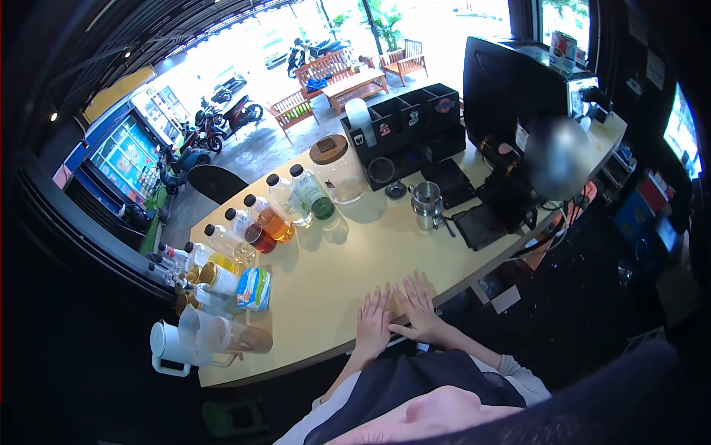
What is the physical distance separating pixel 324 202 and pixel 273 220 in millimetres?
185

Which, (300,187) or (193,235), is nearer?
(300,187)

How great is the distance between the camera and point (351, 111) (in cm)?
62.7

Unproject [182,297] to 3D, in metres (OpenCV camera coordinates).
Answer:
(-0.622, 0.235, 0.589)

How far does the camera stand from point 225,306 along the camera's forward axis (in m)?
0.660

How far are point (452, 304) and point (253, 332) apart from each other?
1066 millimetres

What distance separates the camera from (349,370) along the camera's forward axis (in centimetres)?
42.8

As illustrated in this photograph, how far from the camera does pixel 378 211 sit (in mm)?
754

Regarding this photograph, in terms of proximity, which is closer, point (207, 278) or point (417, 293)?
point (417, 293)

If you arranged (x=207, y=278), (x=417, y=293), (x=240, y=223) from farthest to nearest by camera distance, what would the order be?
(x=240, y=223) > (x=207, y=278) > (x=417, y=293)

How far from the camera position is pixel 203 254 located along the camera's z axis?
2.235ft

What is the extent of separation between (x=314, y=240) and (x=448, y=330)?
20.61 inches

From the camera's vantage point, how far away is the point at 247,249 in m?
0.794

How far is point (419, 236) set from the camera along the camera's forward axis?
26.65 inches

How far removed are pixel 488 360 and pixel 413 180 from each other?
612 mm

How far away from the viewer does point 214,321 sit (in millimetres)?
463

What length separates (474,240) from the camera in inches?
23.99

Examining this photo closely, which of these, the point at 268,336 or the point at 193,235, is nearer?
the point at 268,336

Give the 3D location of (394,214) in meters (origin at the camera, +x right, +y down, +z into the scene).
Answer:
(0.112, -0.050, 0.738)

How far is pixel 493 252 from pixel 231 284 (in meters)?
0.834

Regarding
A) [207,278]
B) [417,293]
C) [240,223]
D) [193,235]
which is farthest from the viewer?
[193,235]

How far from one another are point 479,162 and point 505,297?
28.90 inches

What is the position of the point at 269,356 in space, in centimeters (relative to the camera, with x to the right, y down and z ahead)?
(-28.8, 40.4, 60.2)
